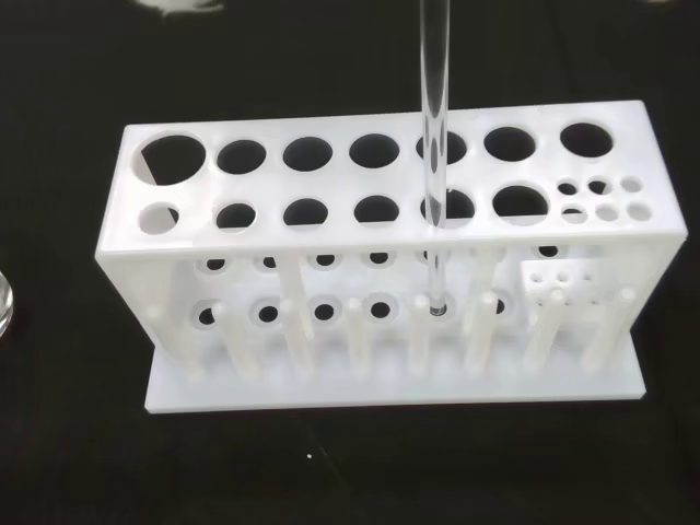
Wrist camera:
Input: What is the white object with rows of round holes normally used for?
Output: Holding test tubes upright
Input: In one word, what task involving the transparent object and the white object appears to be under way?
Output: Insertion
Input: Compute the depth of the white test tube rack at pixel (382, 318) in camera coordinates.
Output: 13.2in
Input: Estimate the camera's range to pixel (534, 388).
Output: 12.1in
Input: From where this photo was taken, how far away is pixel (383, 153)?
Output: 11.8in
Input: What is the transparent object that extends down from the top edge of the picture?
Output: A clear glass rod or tube
